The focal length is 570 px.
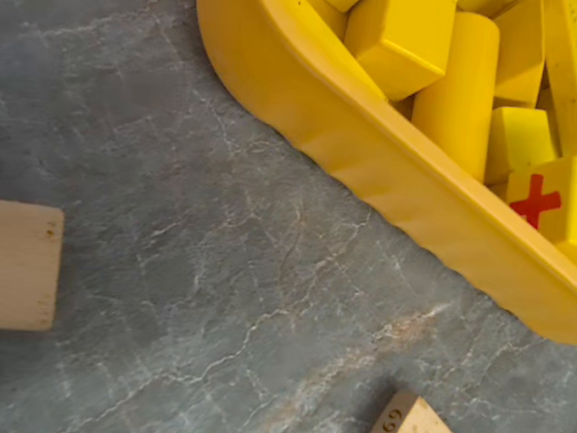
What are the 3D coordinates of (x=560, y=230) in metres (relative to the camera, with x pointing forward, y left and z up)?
(0.186, -0.087, -0.004)

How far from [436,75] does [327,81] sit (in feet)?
0.249

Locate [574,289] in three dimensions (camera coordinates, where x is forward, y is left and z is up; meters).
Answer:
(0.175, -0.086, -0.021)

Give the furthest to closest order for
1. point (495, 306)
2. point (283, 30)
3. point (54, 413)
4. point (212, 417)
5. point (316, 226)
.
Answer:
1. point (495, 306)
2. point (316, 226)
3. point (212, 417)
4. point (54, 413)
5. point (283, 30)

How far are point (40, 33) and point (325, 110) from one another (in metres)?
0.093

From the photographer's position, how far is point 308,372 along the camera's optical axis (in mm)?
203

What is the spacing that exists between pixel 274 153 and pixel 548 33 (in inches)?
4.72

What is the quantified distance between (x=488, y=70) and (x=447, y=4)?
0.028 m

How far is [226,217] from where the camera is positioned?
0.198m

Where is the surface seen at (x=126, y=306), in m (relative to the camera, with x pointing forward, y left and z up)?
(0.178, 0.051, -0.027)

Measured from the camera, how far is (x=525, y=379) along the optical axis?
0.249m

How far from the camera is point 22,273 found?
139 mm

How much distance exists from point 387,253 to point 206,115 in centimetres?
8.6

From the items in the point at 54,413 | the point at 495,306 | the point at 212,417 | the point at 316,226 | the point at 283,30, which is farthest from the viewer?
the point at 495,306

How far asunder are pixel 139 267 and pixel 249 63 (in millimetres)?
69

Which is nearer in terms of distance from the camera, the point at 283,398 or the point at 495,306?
the point at 283,398

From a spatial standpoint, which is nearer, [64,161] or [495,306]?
[64,161]

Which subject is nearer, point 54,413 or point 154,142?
point 54,413

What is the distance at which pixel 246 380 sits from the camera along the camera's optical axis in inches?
7.57

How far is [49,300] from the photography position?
0.141m

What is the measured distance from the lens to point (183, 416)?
181 millimetres

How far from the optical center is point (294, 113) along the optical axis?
17.8 cm

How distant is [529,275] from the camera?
7.44 inches
